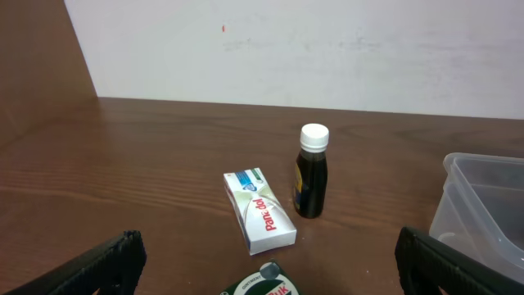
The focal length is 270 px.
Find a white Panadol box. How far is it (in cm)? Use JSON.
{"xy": [266, 224], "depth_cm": 27.7}
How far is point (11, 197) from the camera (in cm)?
35.5
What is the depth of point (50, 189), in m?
0.37
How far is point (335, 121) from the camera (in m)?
0.55
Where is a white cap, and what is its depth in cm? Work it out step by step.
Pixel: (315, 132)
Edges: (300, 138), (328, 138)
Span in the image = 328 - 300 = 28 px
Physical span ≈ 2.8 cm
Depth = focal length * physical span / span in the image = 270 * 2.8 / 28 = 27.0 cm
